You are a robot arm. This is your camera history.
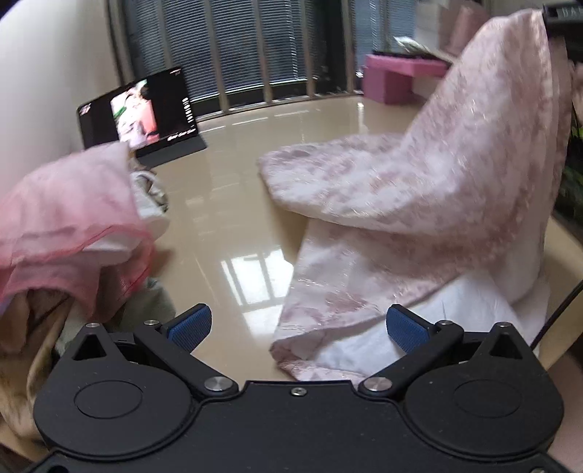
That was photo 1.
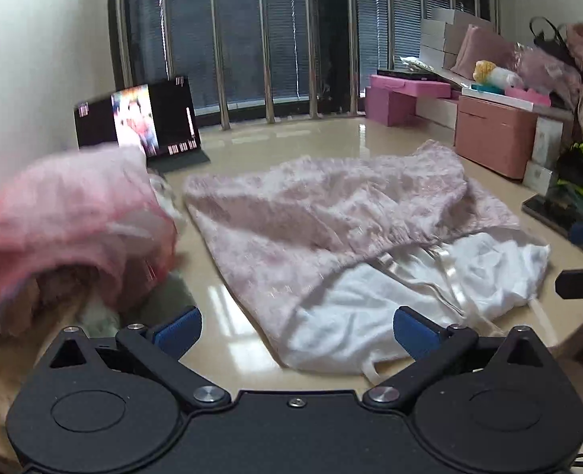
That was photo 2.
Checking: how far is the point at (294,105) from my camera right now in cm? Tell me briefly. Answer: Roughly 84.5 cm from the viewpoint.
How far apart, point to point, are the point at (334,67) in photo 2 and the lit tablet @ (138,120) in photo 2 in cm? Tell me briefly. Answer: ~61.0 cm
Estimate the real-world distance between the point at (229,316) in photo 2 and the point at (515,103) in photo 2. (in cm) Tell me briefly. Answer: Somewhere around 56.0 cm.
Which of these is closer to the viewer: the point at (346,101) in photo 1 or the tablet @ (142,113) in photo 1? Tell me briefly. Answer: The tablet @ (142,113) in photo 1, by the look of it.
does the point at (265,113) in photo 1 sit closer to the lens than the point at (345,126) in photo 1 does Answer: No.
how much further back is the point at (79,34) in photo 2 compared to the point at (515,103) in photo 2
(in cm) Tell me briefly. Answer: Just about 13.1 cm.
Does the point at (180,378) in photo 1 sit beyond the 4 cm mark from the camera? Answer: Yes.
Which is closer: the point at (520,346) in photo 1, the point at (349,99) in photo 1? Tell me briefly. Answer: the point at (520,346) in photo 1
